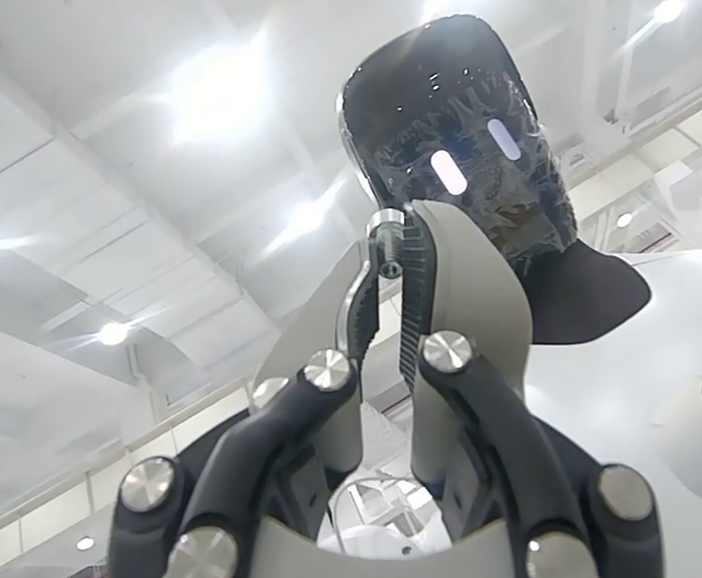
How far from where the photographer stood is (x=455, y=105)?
35.5cm

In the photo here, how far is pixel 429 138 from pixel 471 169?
4.0cm

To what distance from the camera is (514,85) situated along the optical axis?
14.40 inches

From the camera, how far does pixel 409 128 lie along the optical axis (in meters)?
0.36

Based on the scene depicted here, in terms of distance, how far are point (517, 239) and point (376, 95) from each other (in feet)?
0.51

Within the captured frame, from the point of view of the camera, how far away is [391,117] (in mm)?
358

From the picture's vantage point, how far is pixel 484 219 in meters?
0.36

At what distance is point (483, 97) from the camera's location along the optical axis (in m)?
0.36

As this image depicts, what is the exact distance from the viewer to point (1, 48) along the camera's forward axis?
3649 mm

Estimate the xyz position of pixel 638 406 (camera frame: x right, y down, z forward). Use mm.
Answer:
(164, 66, 269)

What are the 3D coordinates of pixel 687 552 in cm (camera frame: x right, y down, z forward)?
(16.2, 12.7, 23.1)

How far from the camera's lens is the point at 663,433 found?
0.25 meters

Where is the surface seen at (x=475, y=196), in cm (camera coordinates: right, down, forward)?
(9.9, -7.0, 36.0)

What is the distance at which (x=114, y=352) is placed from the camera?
17.957ft
